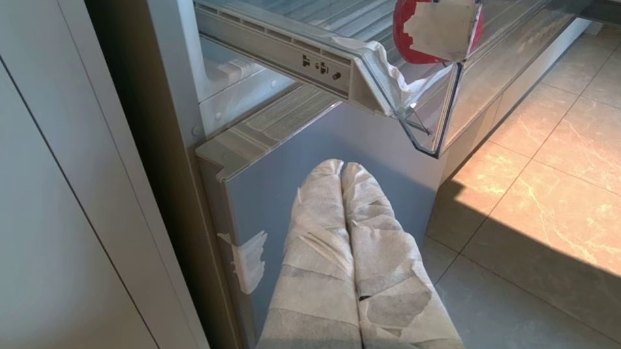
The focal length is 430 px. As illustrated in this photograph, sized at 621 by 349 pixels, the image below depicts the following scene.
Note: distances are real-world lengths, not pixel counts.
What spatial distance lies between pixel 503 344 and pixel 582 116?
1203 millimetres

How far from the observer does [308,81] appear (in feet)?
1.230

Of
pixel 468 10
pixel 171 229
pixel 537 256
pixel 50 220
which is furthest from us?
pixel 537 256

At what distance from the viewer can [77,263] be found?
0.399 meters

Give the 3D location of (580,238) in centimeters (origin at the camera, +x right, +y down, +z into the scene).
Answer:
(84.7, 20.2, 135.1)

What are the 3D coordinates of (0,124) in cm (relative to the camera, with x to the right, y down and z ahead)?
(-21.8, -3.5, 29.7)

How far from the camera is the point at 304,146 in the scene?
1.543ft

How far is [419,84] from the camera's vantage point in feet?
1.165

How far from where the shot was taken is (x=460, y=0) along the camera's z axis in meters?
0.250

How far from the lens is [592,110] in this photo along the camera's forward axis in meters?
1.870

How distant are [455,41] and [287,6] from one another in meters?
0.289

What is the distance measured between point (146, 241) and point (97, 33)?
21.5 centimetres

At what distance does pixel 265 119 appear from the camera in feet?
1.509

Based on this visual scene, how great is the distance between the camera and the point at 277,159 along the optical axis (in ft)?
1.442

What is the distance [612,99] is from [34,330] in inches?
89.10

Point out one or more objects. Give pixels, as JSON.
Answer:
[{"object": "clear drawer wall", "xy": [440, 123]}]

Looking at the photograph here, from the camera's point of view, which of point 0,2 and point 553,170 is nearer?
point 0,2

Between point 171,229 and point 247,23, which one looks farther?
point 171,229
